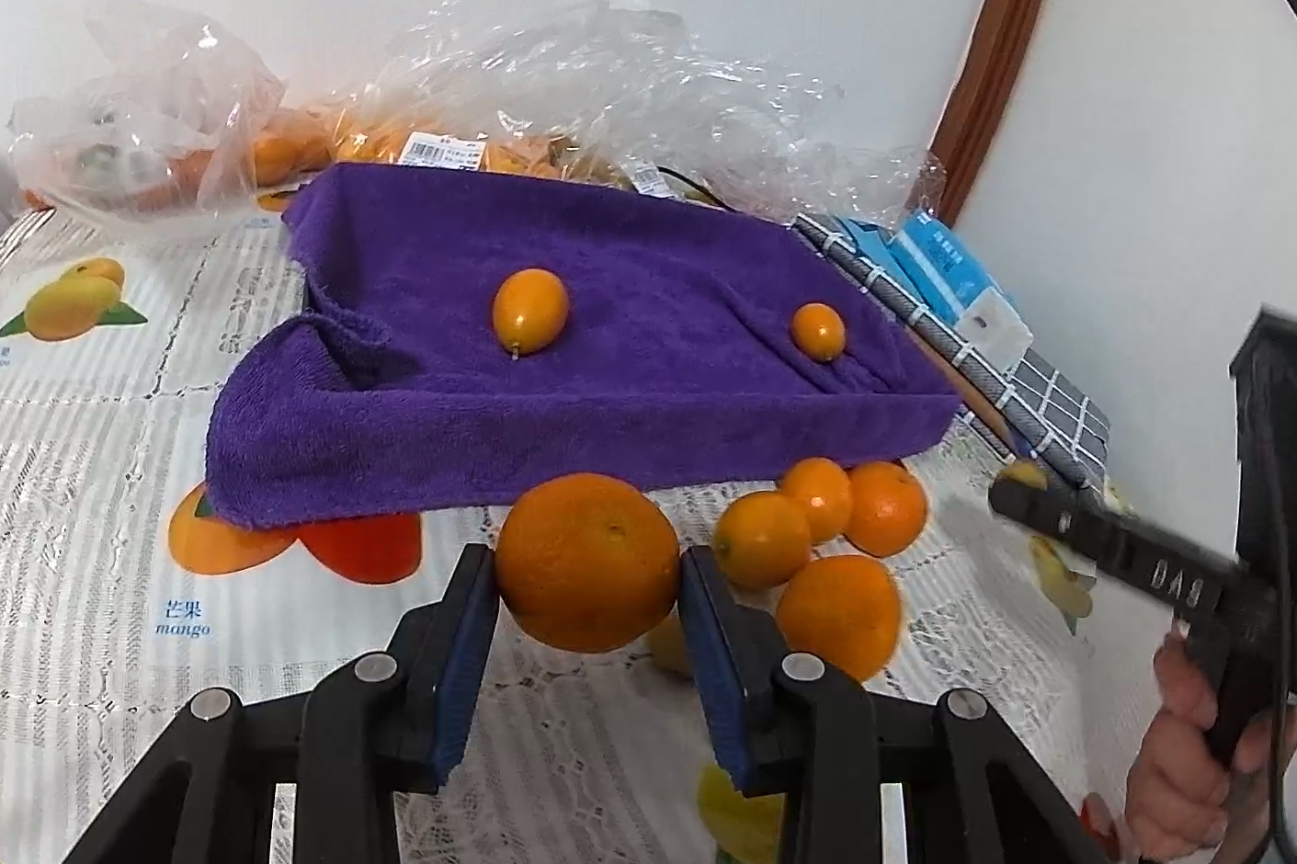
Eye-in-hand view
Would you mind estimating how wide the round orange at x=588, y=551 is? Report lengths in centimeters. Around 3.7 centimeters
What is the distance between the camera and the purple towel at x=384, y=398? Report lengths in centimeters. Around 15.2 centimeters
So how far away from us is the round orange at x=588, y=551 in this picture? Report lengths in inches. Around 4.2 inches
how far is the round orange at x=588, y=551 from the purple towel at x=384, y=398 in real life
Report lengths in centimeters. Around 7.9 centimeters
